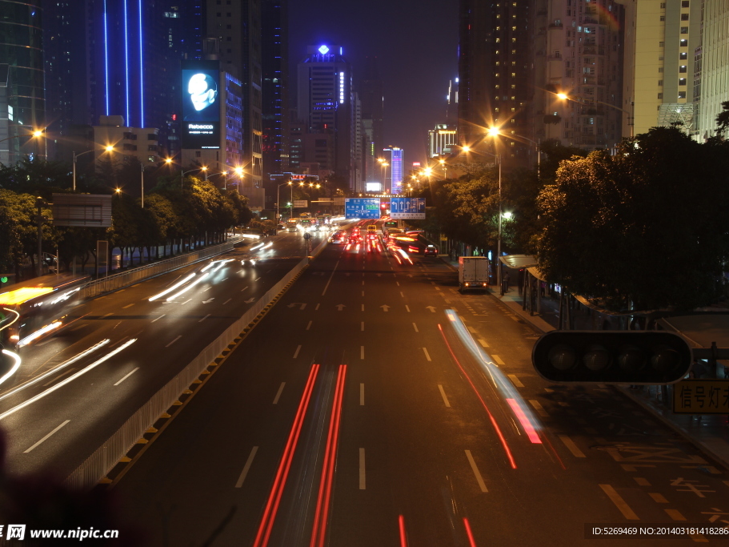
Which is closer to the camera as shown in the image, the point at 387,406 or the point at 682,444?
the point at 682,444

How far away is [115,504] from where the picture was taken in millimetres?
14662

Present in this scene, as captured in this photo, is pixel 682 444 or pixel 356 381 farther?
pixel 356 381

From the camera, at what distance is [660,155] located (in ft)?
83.8

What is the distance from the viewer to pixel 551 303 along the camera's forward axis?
163 feet

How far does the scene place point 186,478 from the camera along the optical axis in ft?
53.4

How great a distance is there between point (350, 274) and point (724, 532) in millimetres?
55636

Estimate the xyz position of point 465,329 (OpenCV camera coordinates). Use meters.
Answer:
(5.14, 2.86, 38.60)

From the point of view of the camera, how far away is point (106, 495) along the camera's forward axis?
49.7ft

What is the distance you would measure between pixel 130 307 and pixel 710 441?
35.0 metres

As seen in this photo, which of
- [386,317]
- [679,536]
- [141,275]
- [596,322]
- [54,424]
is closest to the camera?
[679,536]

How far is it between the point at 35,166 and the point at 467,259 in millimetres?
49833

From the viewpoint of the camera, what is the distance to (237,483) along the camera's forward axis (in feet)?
52.5

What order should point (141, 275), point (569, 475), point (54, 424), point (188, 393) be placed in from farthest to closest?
point (141, 275) → point (188, 393) → point (54, 424) → point (569, 475)

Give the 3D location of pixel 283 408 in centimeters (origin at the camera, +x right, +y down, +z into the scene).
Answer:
(-239, 401, 2241)

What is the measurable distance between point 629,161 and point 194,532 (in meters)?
19.7

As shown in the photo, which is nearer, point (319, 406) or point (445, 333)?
point (319, 406)

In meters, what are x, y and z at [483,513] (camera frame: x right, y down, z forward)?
(2.28, 4.59, 14.48)

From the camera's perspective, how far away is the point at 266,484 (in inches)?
631

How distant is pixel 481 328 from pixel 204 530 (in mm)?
26982

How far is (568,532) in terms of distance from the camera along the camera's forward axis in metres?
13.6

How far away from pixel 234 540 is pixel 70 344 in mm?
22323

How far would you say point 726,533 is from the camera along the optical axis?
1372 centimetres
